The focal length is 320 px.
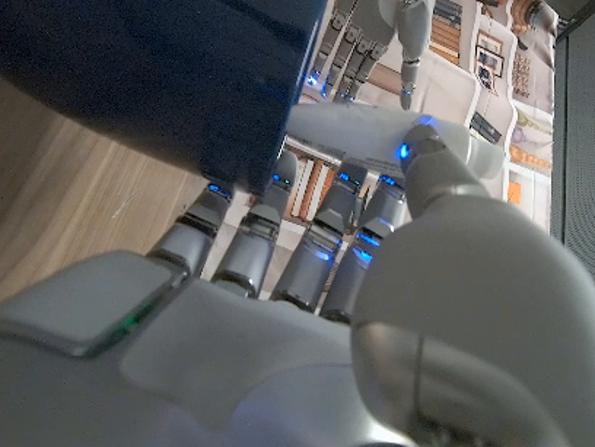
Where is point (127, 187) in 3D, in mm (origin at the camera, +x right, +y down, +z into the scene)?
(-129, -26, 266)

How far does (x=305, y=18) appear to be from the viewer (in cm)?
8.6

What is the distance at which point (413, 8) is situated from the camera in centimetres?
31.3

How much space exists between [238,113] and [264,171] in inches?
0.78

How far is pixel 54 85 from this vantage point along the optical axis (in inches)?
4.07

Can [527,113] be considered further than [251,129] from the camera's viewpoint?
Yes

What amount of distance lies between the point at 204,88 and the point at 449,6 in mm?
1164

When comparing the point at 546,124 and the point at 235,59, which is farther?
the point at 546,124

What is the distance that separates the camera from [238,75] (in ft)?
0.30

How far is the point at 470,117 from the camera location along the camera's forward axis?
87.5 centimetres

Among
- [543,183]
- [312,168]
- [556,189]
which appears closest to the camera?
[312,168]

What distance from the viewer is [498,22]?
0.99 meters

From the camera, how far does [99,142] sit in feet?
0.69

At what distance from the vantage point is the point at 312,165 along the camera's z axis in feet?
2.42

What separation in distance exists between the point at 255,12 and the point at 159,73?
0.03 metres

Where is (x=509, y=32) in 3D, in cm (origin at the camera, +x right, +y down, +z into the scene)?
(69.9, -57.8, 99.2)
